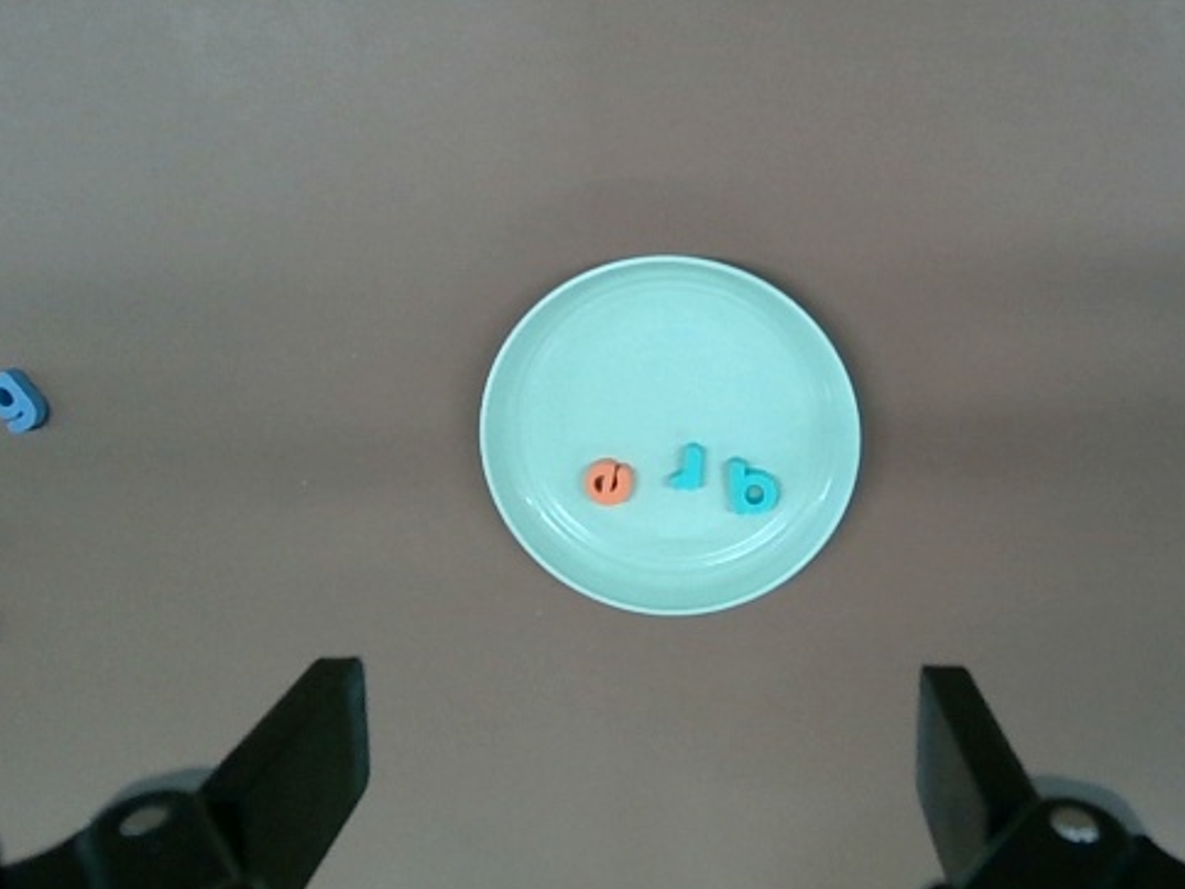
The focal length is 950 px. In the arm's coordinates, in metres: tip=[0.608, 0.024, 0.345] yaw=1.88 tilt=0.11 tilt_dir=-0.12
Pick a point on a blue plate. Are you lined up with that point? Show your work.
Blue plate: at (672, 412)
Going straight down, the gripper lands at: (716, 314)
Gap right in the image ≈ -0.025 m
Gap up in the image ≈ -0.055 m
Image right, in the arm's axes = (cos(yaw), sin(yaw)) = (cos(1.88), sin(1.88)) = (-0.304, 0.953)
Image up, in the arm's axes = (-sin(yaw), cos(yaw)) = (-0.953, -0.304)
Move = gap right × image right + gap up × image up = -0.025 × (-0.304, 0.953) + (-0.055) × (-0.953, -0.304) = (0.060, -0.007) m
New position = tip + move = (0.608, 0.024) + (0.060, -0.007) = (0.668, 0.017) m
Distance to move = √(0.060² + (-0.007)²) = 0.060 m
Lined up (within 0.02 m)? 0.060 ≥ 0.02, so no
